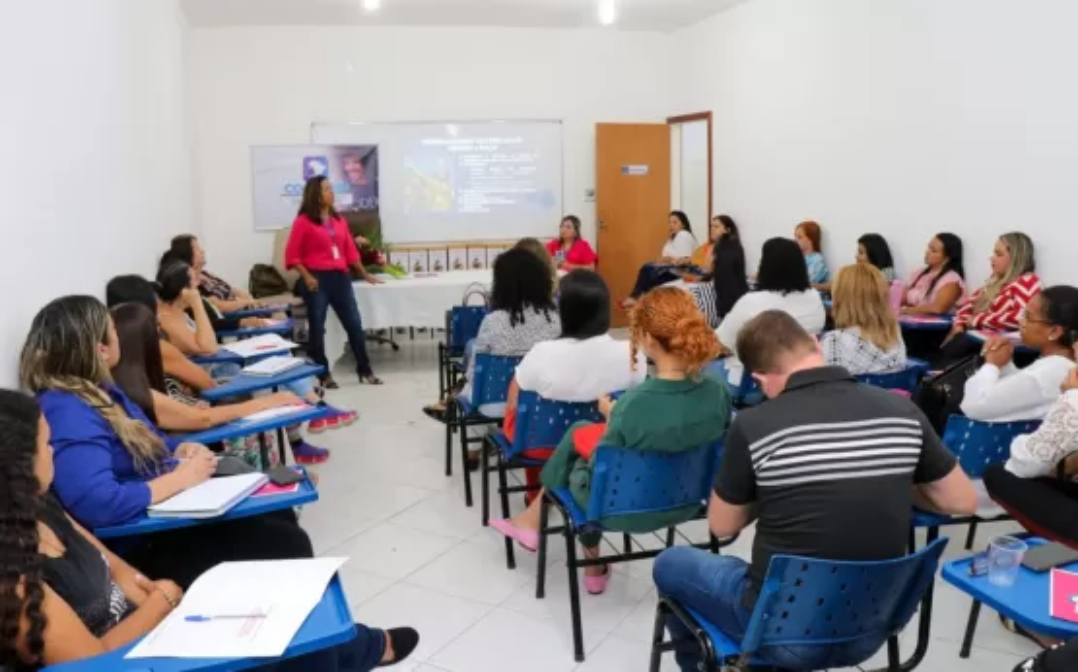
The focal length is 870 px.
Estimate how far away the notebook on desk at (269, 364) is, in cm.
373.0
